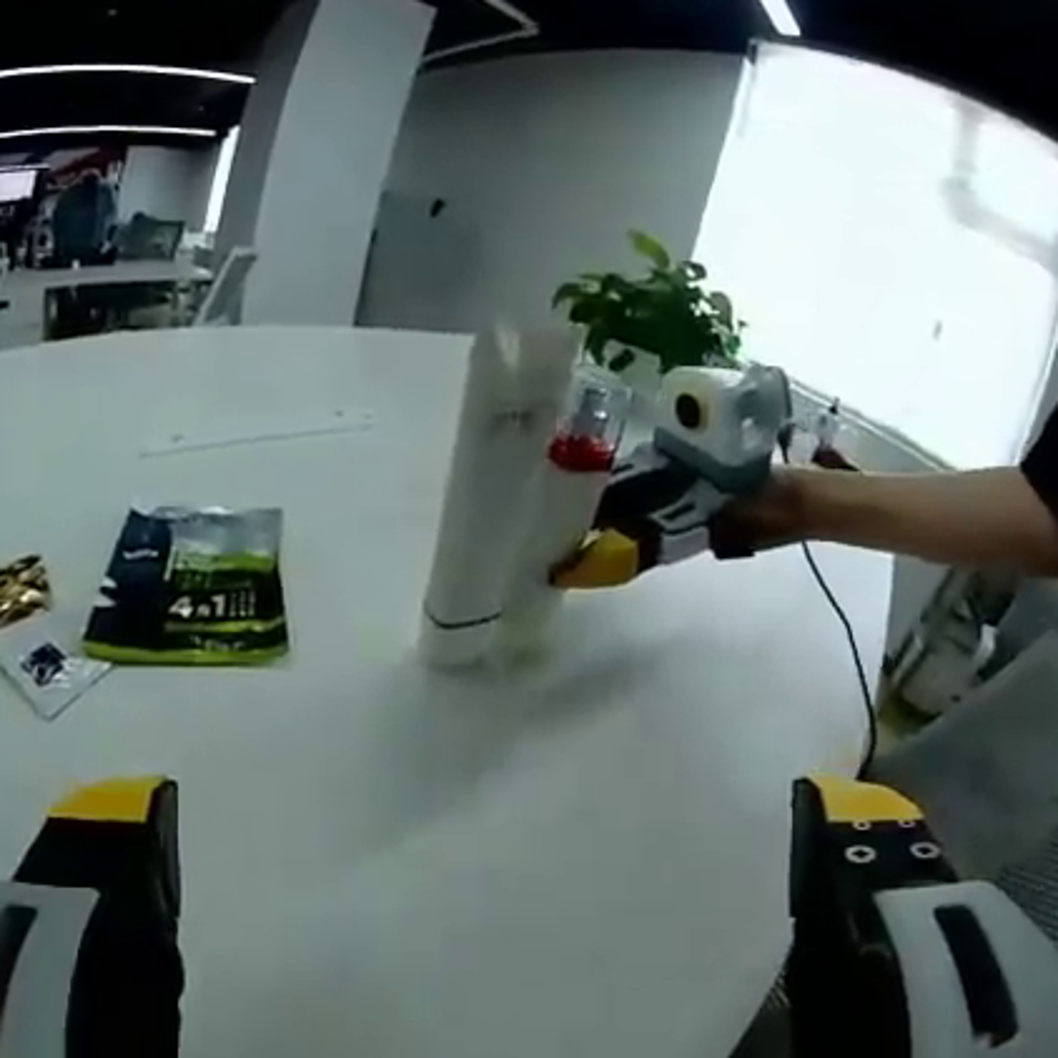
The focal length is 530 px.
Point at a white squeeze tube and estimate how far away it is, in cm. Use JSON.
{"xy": [515, 389], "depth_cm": 21.2}
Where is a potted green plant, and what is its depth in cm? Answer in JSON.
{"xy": [660, 314], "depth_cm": 88.7}
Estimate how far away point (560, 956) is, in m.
0.16
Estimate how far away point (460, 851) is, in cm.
19.1
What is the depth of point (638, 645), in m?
0.34
